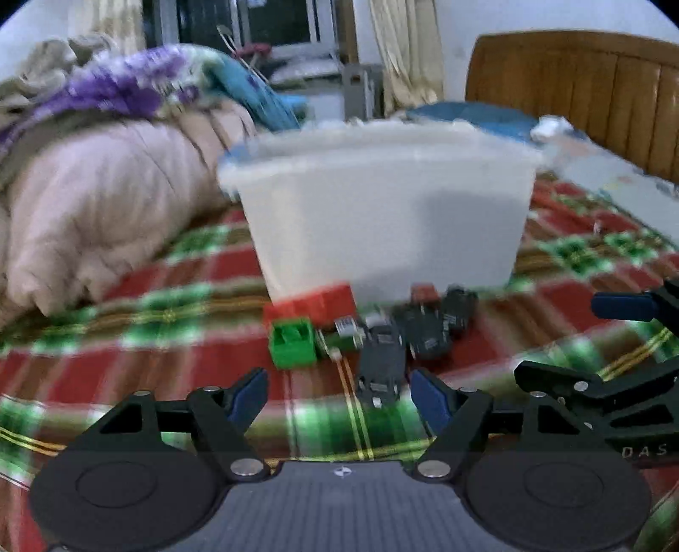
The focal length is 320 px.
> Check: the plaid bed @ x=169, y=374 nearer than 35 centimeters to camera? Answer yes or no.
yes
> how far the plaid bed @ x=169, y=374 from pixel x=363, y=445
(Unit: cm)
about 16.4 centimeters
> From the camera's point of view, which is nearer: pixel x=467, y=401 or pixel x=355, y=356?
pixel x=467, y=401
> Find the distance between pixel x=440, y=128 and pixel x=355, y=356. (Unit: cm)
about 29.1 centimeters
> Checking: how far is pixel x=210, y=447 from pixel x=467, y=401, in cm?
about 7.5 centimeters
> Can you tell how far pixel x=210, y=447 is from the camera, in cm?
about 6.6 centimeters
